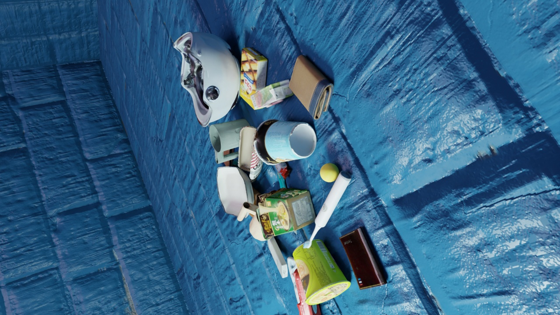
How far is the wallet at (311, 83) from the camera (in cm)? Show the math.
Opposite edges: (293, 69), (328, 107)
True size across the view ≈ 10.9 cm
Size in the image = √((328 - 293)² + (107 - 69)²) = 52 px
Focal length ≈ 400 px
Depth = focal length × true size / size in the image = 400 × 10.9 / 52 = 83.8 cm
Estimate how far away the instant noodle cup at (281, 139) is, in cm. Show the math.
Opposite edges: (254, 142), (316, 142)
True size across the view ≈ 14.3 cm
Size in the image = 316 - 254 = 62 px
Depth = focal length × true size / size in the image = 400 × 14.3 / 62 = 92.3 cm
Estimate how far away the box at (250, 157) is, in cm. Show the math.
Opposite edges: (252, 126), (252, 181)
True size across the view ≈ 15.6 cm
Size in the image = 181 - 126 = 55 px
Depth = focal length × true size / size in the image = 400 × 15.6 / 55 = 113.5 cm
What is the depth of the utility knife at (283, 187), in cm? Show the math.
Opposite edges: (282, 172), (288, 230)
True size across the view ≈ 15.6 cm
Size in the image = √((288 - 282)² + (230 - 172)²) = 58 px
Depth = focal length × true size / size in the image = 400 × 15.6 / 58 = 107.6 cm
